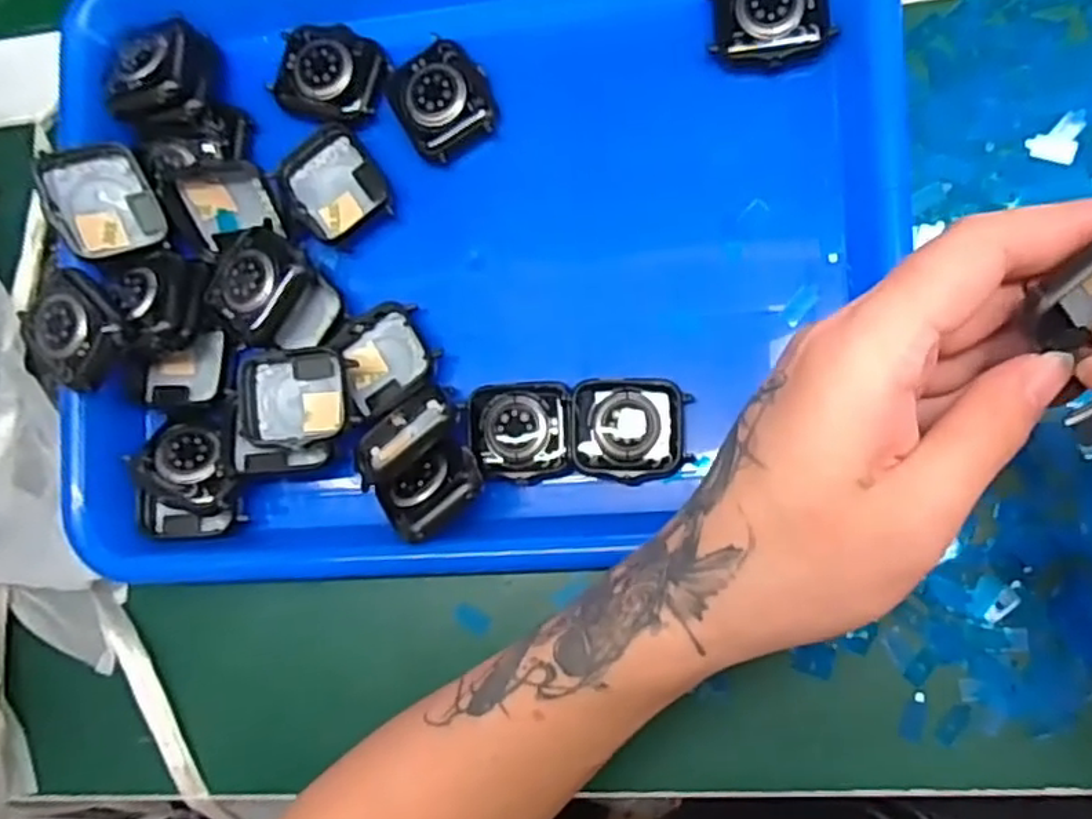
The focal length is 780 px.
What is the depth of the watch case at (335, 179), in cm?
31.9
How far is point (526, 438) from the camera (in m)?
0.30
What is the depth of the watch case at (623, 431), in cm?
29.9
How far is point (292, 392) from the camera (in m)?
0.30
